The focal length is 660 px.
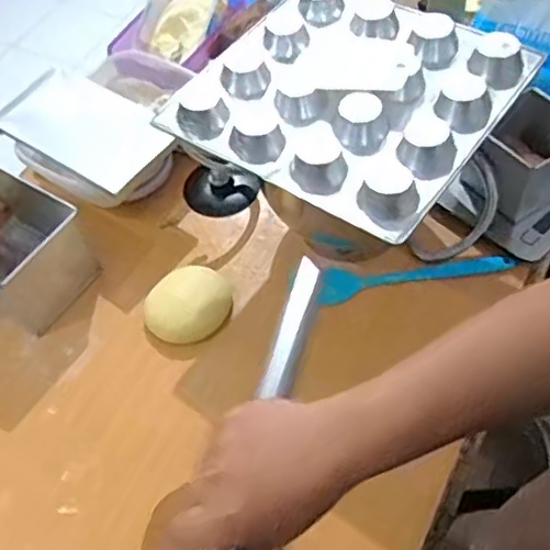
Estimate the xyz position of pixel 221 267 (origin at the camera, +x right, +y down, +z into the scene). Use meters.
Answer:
(-0.068, -0.010, 0.834)

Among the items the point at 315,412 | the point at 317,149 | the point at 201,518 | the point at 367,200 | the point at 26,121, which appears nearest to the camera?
the point at 201,518

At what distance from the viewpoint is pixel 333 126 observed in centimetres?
66.6

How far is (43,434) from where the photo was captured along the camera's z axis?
2.354 feet

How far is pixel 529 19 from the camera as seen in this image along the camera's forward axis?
87.1 centimetres

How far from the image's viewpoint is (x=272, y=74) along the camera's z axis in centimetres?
71.6

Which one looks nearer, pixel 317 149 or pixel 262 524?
pixel 262 524

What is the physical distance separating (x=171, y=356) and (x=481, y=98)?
0.433 m

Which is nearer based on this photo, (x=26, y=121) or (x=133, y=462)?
(x=133, y=462)

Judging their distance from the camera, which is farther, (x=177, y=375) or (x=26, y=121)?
(x=26, y=121)

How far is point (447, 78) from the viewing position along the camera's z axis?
679 mm

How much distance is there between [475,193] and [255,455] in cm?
56.7

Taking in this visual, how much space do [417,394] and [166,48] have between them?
2.651ft

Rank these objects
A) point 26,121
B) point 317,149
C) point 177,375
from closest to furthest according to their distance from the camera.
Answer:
point 317,149
point 177,375
point 26,121

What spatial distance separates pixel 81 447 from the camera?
2.315 ft

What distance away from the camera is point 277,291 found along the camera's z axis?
804mm

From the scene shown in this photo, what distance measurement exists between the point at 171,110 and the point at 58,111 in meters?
0.261

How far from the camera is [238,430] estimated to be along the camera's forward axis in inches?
15.64

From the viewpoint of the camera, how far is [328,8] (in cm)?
75.4

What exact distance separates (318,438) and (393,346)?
0.412 metres

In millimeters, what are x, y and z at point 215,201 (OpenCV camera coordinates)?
(-81, -101, 897)

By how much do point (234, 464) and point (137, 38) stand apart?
2.583ft

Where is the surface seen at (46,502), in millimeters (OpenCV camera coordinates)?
(-237, 235, 679)
